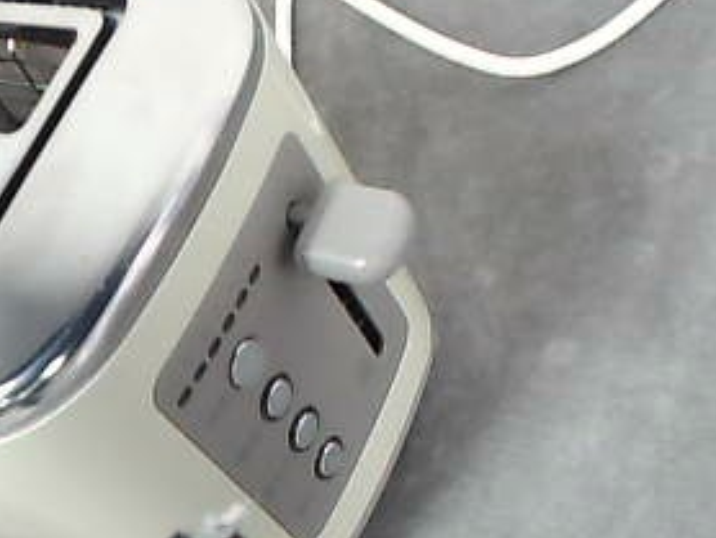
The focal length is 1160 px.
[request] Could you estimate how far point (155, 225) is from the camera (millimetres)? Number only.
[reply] 273
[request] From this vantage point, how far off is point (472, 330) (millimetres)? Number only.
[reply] 439
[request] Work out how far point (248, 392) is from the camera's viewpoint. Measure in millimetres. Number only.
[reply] 313
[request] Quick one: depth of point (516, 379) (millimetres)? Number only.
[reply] 422
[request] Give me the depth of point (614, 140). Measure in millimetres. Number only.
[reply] 464
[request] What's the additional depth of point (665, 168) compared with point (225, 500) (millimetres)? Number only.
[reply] 129
